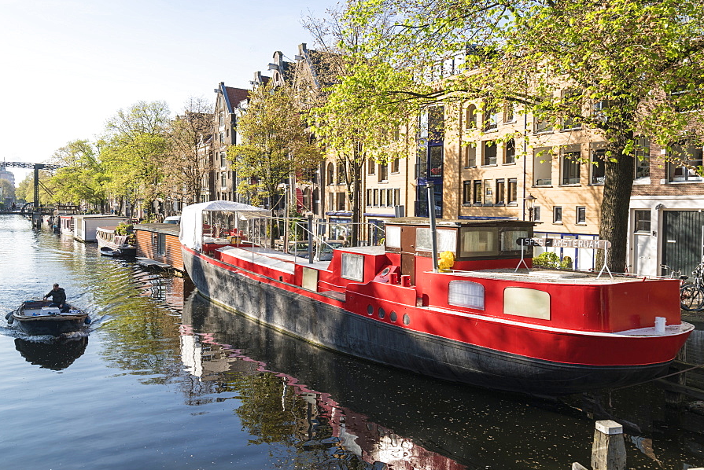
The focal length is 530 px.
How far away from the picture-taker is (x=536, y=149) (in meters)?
32.9

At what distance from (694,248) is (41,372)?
94.2 ft

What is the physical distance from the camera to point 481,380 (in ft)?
49.4

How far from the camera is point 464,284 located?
15064 mm

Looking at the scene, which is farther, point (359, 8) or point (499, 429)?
point (359, 8)

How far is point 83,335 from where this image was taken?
22092 mm

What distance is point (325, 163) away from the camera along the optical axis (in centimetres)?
5139

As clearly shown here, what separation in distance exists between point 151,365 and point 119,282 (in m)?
19.7

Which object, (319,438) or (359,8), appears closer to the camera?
(319,438)

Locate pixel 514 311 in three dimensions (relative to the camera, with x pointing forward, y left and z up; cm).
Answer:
(1407, -425, -201)

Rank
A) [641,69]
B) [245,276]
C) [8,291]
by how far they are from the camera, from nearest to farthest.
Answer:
[641,69], [245,276], [8,291]

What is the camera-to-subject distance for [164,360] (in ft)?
64.0

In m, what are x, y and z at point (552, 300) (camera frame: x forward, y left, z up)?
(13.33, -4.98, -1.63)

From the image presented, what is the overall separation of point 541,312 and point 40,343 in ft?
63.1

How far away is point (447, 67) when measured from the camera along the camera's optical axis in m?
31.4

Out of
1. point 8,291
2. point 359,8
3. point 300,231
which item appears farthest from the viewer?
point 300,231

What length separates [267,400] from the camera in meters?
15.5

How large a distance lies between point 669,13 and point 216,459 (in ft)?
51.5

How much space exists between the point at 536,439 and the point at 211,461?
747 centimetres

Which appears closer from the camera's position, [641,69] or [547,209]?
[641,69]

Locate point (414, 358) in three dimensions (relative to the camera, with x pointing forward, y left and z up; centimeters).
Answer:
(1651, -194, -382)

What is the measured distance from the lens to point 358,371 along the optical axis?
58.6 feet

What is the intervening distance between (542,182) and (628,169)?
1536cm
